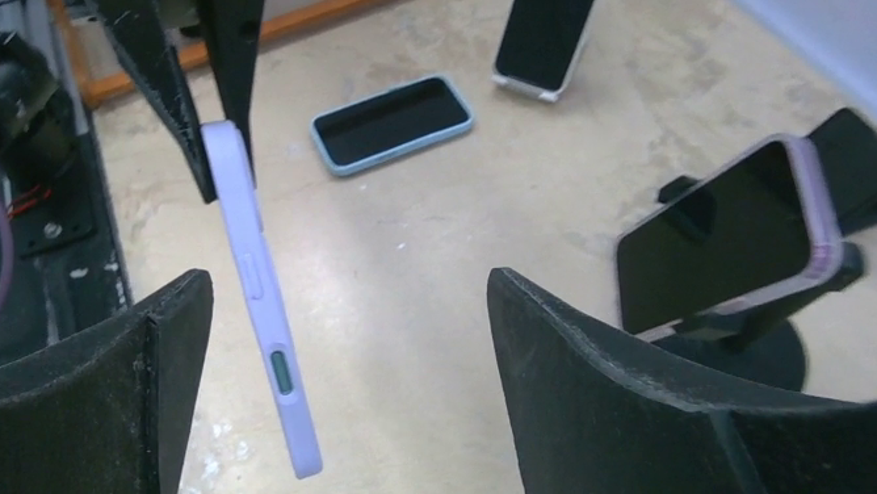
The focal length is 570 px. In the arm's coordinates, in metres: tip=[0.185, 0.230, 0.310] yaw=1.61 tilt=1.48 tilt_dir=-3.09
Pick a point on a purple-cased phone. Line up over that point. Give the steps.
Purple-cased phone: at (227, 154)
Going straight down, the gripper lands at: (387, 478)
Error right in the image: about -0.047 m
Error up in the image: about 0.063 m
Image right, in the arm's axes = (cos(yaw), sin(yaw)) = (cos(1.61), sin(1.61)) = (-0.039, 0.999)
Image up, in the arm's axes = (-sin(yaw), cos(yaw)) = (-0.999, -0.039)
Move = error right * image right + error up * image up = -0.047 * (-0.039, 0.999) + 0.063 * (-0.999, -0.039) = (-0.061, -0.049) m
New position = tip + move = (0.185, 0.230) + (-0.061, -0.049) = (0.124, 0.181) m
Distance to move = sqrt((-0.061)^2 + (-0.049)^2) = 0.078 m
Lined up before the move (within 0.02 m)? 0.078 >= 0.02, so no
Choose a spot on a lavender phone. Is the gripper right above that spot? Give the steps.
Lavender phone: at (741, 243)
Going straight down, the gripper lands at: (387, 478)
Error right in the image: about 0.185 m
Error up in the image: about 0.078 m
Image right, in the arm's axes = (cos(yaw), sin(yaw)) = (cos(1.61), sin(1.61)) = (-0.039, 0.999)
Image up, in the arm's axes = (-sin(yaw), cos(yaw)) = (-0.999, -0.039)
Move = error right * image right + error up * image up = 0.185 * (-0.039, 0.999) + 0.078 * (-0.999, -0.039) = (-0.085, 0.182) m
New position = tip + move = (0.185, 0.230) + (-0.085, 0.182) = (0.100, 0.412) m
Distance to move = sqrt((-0.085)^2 + 0.182^2) = 0.201 m
Lined up (within 0.02 m)? 0.201 >= 0.02, so no
